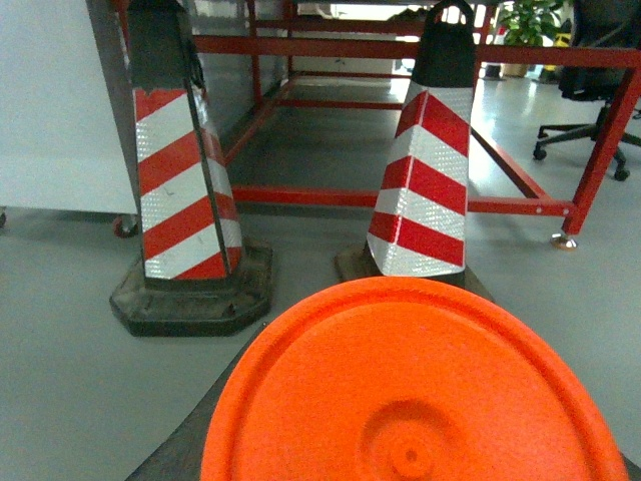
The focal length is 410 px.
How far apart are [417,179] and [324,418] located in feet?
2.67

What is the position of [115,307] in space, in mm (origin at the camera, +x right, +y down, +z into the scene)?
(-476, 129, 905)

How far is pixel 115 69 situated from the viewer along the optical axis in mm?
1015

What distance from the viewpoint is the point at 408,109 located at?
0.85 meters

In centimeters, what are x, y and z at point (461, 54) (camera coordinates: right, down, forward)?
(25.4, -37.2, 76.1)

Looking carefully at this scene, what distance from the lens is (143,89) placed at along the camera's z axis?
739mm

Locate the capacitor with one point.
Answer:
[402, 381]

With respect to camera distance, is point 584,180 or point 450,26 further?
point 584,180

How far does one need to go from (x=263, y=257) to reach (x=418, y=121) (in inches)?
20.38

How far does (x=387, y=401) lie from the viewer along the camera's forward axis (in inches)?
3.14

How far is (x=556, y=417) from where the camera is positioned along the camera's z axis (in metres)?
0.07

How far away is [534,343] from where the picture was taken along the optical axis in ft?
0.24

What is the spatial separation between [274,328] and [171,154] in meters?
0.80

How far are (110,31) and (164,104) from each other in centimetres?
42.2

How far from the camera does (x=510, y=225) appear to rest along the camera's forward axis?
1.40 metres

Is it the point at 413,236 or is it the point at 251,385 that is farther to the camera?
the point at 413,236

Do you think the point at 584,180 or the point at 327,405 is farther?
the point at 584,180

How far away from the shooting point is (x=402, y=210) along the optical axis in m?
0.88
